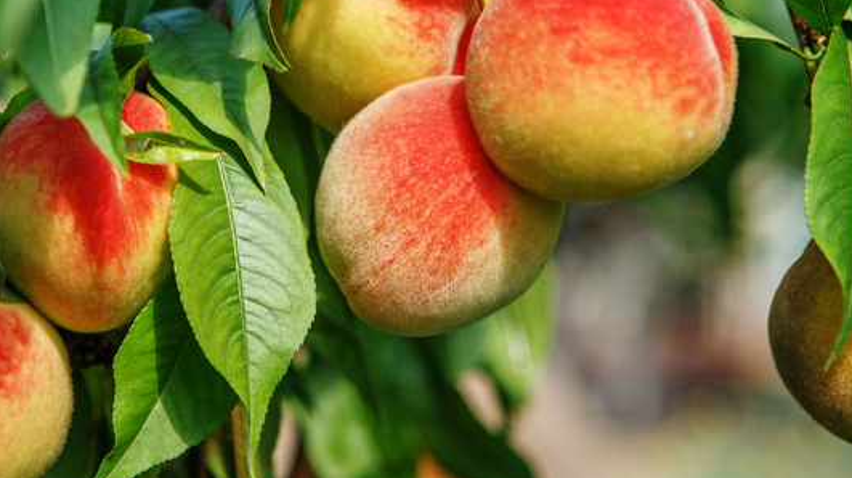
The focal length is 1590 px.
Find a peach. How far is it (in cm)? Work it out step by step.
Location: (600, 72)
Edges: (469, 79), (735, 69)
Size in the image = √((735 - 469)² + (79 - 69)²) = 266 px
True size ≈ 7.3 cm
Distance from the camera = focal length × true size / size in the image = 1590 × 7.3 / 266 = 43.6 cm
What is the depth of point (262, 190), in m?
0.45
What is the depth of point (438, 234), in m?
0.45
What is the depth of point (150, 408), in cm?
44.5
